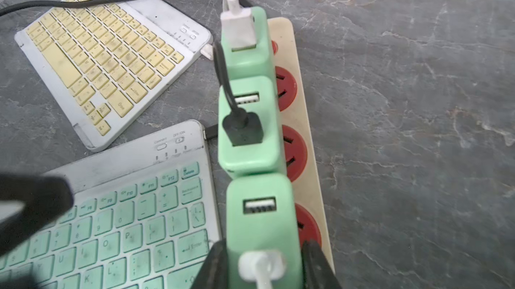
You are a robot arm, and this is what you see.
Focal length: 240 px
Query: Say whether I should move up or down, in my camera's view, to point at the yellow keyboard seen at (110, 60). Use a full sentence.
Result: In the gripper's camera frame, the direction toward the yellow keyboard seen at (110, 60) is up.
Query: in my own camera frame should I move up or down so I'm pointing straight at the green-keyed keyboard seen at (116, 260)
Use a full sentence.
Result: In image space, the end effector points at the green-keyed keyboard seen at (116, 260) after moving down.
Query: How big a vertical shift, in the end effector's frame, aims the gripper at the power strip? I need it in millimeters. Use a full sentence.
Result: Relative to where the jaws point in the wrist view, the power strip is 6 mm up.
